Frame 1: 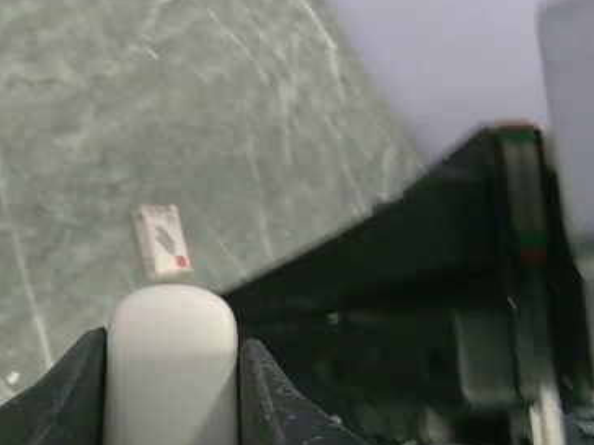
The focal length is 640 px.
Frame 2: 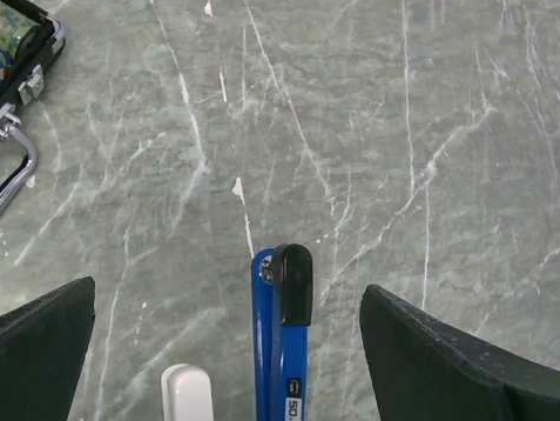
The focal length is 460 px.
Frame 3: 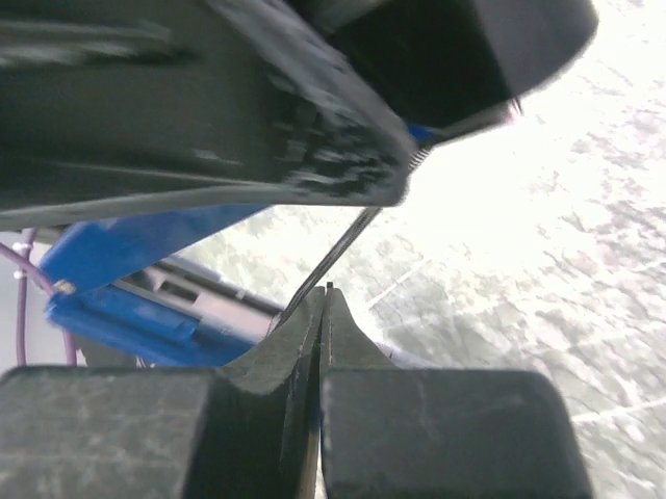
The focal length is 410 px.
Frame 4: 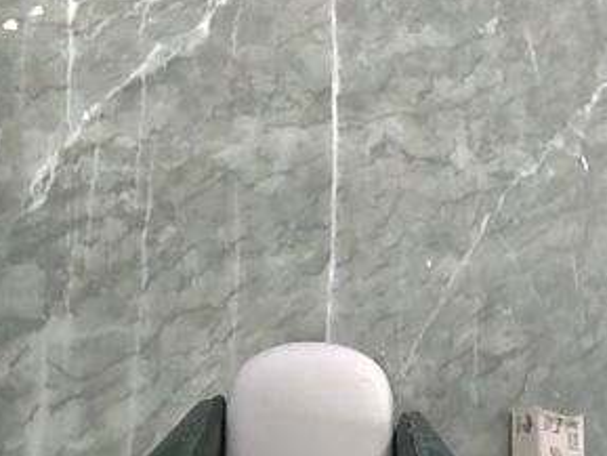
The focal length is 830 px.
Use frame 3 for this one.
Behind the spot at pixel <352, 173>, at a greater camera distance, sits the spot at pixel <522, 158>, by 219 millimetres.
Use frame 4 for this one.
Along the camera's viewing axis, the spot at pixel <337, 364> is 128 millimetres out.
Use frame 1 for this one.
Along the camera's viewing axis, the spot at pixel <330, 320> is 164 millimetres out.
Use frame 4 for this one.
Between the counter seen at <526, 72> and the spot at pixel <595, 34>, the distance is 72 millimetres.
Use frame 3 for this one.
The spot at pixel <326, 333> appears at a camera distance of 99 millimetres.
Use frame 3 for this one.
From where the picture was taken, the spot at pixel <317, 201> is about 65 millimetres away.
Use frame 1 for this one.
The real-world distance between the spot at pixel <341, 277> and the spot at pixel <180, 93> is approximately 411 millimetres.
